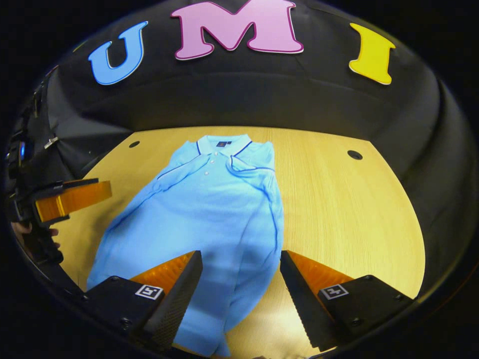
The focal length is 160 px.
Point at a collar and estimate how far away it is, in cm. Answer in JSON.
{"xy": [241, 141], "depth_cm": 44.4}
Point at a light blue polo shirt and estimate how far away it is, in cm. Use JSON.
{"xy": [207, 207], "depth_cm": 28.6}
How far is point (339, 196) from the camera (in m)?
0.276
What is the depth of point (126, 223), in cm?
26.1
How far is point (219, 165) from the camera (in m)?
0.378
